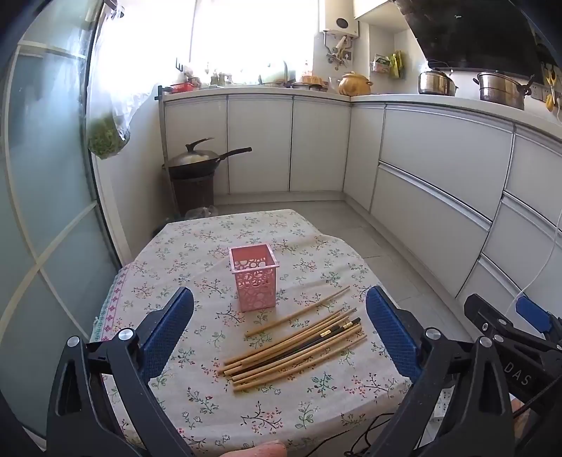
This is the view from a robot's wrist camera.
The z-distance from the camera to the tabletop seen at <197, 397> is 22 centimetres.
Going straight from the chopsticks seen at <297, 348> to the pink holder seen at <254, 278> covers 14 centimetres.
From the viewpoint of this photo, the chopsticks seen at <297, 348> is 31 centimetres away.
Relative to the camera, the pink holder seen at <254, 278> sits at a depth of 35 centimetres.
